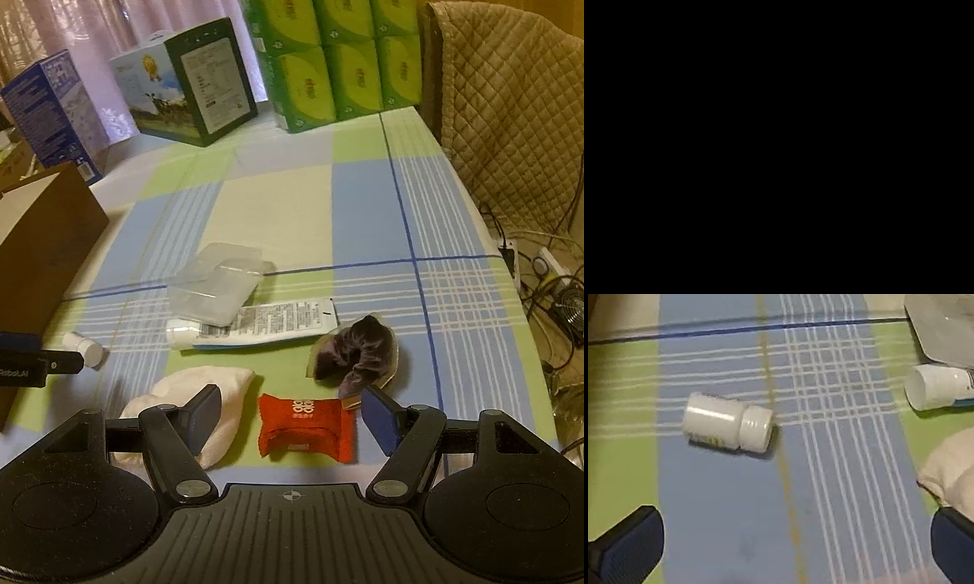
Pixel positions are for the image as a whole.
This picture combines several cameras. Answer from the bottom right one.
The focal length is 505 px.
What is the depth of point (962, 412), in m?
0.304
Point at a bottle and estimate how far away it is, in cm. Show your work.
Pixel: (729, 420)
Edges: (682, 417), (772, 431)
Span in the image = √((772 − 682)² + (431 − 417)²) = 91 px
Real span ≈ 4.9 cm
Depth = focal length × real span / span in the image = 505 × 4.9 / 91 = 27.2 cm
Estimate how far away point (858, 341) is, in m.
0.329
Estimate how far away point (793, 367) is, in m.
0.312
